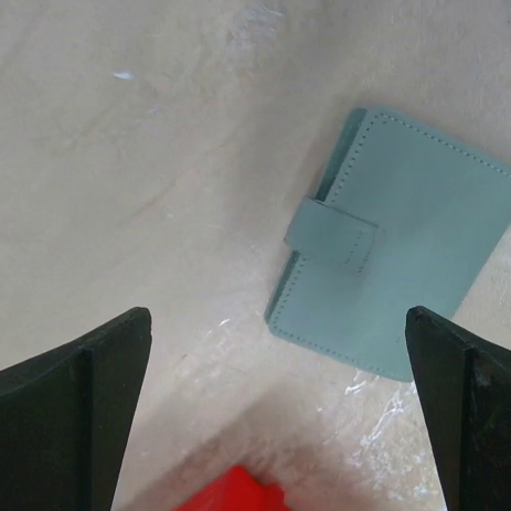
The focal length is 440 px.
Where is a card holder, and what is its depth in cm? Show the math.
Location: (406, 259)
Edges: (328, 355), (448, 136)
Apparent size = √((448 - 328)² + (355 - 136)²) = 250 px
True size ≈ 10.6 cm
Depth = focal length × true size / apparent size = 440 × 10.6 / 250 = 18.7 cm
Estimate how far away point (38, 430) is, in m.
0.081
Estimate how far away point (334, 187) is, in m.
0.173
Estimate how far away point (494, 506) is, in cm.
8.9
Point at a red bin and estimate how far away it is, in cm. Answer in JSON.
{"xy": [235, 502], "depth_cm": 22.1}
